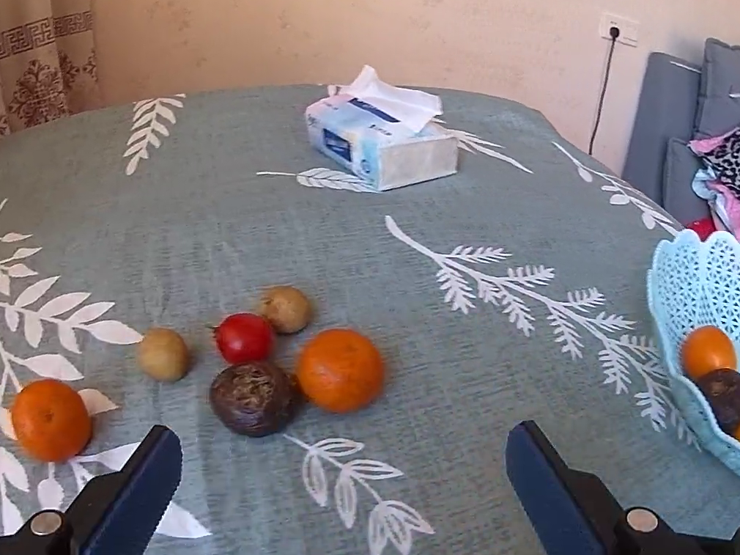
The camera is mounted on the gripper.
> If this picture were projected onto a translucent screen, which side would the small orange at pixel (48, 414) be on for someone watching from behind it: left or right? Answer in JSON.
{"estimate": "right"}
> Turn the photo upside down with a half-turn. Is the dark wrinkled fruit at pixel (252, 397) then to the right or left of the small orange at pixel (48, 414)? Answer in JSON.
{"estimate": "left"}
